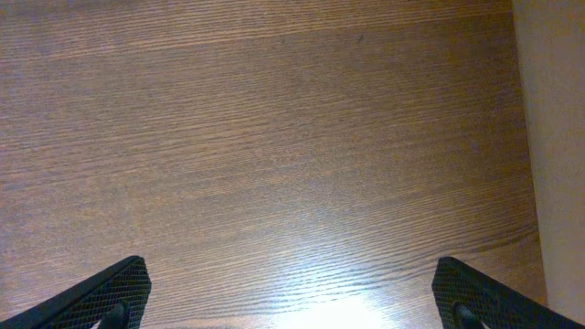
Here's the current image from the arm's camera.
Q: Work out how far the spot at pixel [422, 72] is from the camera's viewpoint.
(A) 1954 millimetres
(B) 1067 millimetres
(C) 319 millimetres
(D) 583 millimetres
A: C
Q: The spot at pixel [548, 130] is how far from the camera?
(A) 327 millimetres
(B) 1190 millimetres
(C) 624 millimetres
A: A
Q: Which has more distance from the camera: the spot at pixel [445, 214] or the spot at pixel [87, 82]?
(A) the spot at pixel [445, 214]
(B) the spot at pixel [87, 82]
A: A
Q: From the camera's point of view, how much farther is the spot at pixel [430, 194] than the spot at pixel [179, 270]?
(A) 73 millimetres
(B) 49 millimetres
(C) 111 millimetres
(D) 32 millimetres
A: B
